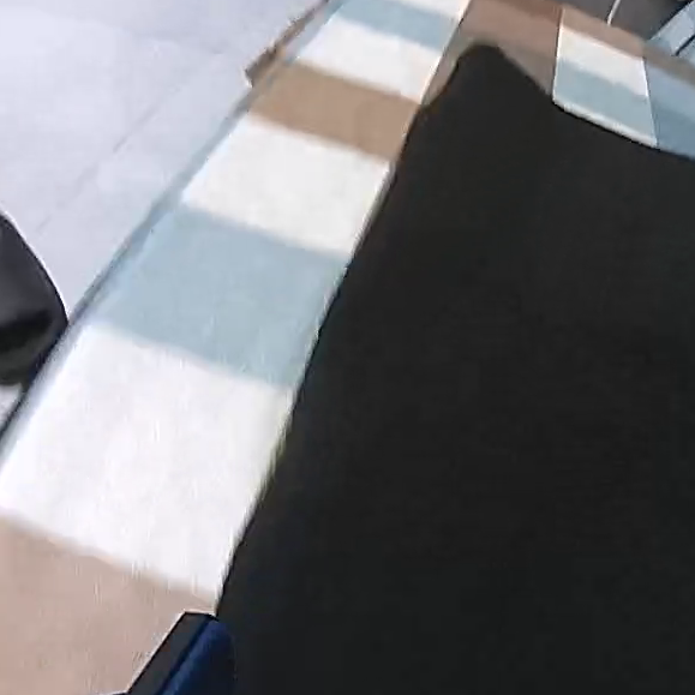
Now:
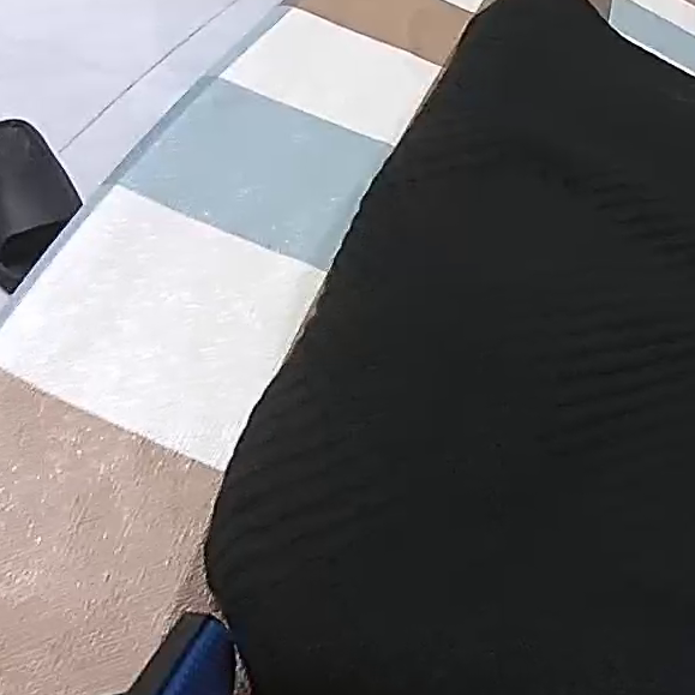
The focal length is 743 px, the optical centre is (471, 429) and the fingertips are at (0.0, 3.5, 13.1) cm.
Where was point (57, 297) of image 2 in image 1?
[47, 436]
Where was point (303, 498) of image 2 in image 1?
[295, 607]
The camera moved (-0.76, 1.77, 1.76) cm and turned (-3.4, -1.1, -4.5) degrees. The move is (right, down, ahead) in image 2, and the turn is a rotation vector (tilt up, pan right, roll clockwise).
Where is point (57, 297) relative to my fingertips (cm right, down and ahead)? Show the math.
Match in image 1: (47, 436)
Lens distortion: too large to triangulate
Depth by eye ≈ 18.1 cm
Right of the camera ≈ -11.5 cm
Down from the camera ≈ -3.7 cm
Offset = (right, down, depth) - fingertips = (-11.5, -3.7, 18.1) - (0.0, 3.5, 13.1) = (-11.5, -7.2, 5.0) cm
Between the fingers? no
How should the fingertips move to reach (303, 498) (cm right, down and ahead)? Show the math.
Match in image 1: (295, 607)
Lens distortion: too large to triangulate
Depth by eye ≈ 15.2 cm
Right of the camera = (x - centre x) * depth / focal length = (303 - 471) * 15.2 / 743 = -3.4 cm
Down from the camera = (y - centre y) * depth / focal length = (498 - 429) * 15.2 / 743 = 1.4 cm
Offset = (right, down, depth) - fingertips = (-3.4, 1.4, 15.2) - (0.0, 3.5, 13.1) = (-3.4, -2.1, 2.1) cm
Between the fingers? no
